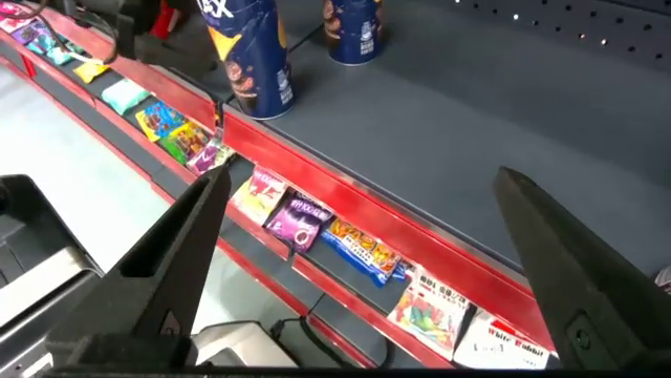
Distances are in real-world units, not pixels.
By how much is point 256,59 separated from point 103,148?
61.77 inches

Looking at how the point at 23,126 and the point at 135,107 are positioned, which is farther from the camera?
the point at 23,126

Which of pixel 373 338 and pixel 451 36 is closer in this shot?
pixel 451 36

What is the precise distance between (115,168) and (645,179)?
5.563 ft

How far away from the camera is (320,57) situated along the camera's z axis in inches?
16.56

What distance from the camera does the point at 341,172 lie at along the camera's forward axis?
0.320 m

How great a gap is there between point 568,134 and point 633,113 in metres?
0.072

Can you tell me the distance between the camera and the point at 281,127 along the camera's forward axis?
0.359 metres

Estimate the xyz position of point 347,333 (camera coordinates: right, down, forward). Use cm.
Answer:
(4.3, 41.2, 101.1)

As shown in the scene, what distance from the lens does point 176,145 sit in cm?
91.5

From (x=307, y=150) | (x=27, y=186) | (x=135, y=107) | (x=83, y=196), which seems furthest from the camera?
(x=83, y=196)

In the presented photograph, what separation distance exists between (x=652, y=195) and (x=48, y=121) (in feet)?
7.070

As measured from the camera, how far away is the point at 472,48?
0.405m

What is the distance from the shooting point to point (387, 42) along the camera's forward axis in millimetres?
424

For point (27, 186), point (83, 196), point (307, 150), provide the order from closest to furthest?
point (307, 150) < point (27, 186) < point (83, 196)

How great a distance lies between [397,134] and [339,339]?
82.8 cm

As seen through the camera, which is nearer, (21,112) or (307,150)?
(307,150)

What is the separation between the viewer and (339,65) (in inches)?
16.11

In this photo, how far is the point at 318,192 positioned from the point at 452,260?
0.139 metres

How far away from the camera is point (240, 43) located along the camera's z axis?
0.285 metres

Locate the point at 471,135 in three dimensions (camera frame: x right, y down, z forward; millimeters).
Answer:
(133, -53, 332)

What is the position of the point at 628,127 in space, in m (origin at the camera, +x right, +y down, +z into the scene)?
(0.276, -0.060, 0.322)

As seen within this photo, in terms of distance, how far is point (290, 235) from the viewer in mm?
740
